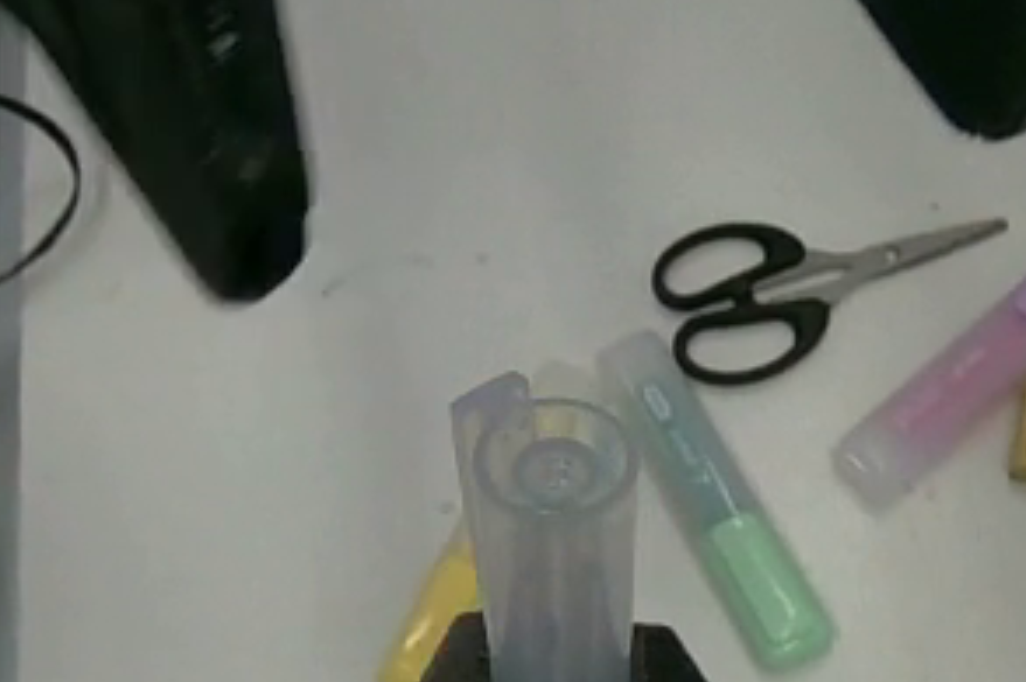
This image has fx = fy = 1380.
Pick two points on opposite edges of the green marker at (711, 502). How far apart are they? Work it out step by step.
Real size ≈ 11.8 cm
Edge pixels: (616, 344), (805, 659)
Apparent size = √((805 - 616)² + (659 - 344)²) = 367 px
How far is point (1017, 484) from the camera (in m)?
0.42
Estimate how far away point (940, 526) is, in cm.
41.4
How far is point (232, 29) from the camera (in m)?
0.08
